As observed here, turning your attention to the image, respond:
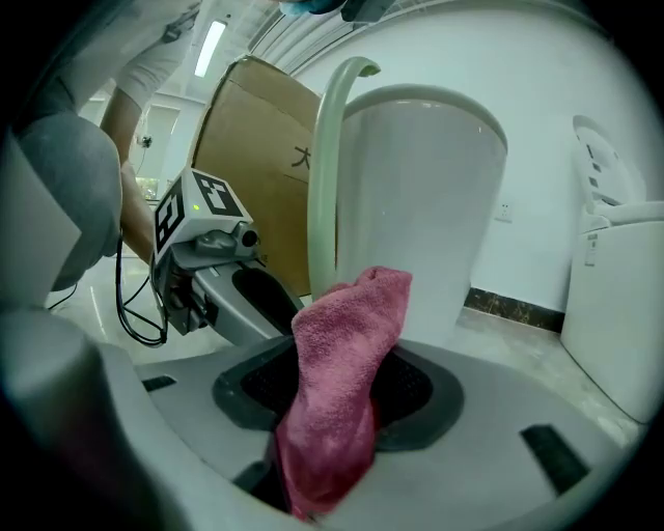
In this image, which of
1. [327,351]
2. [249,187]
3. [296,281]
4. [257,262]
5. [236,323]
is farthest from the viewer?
[296,281]

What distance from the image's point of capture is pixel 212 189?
0.399 ft

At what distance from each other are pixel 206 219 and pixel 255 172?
0.979ft

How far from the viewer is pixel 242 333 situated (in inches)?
3.84

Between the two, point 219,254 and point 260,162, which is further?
point 260,162

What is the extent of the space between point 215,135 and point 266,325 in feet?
1.303

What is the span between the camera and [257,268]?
0.154 m

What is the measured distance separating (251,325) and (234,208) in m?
0.120

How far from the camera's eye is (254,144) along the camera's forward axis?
0.301 meters

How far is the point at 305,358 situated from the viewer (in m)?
0.075

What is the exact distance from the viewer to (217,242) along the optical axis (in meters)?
0.117

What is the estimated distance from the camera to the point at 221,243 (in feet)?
0.395

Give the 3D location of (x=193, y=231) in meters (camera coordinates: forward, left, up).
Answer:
(0.098, 0.111, 0.023)

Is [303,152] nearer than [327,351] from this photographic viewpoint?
No

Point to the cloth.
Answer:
[336,393]

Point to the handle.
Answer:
(325, 177)

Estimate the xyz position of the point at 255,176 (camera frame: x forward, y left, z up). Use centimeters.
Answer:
(32.7, 18.8, 20.3)

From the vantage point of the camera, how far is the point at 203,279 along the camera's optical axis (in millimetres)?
95
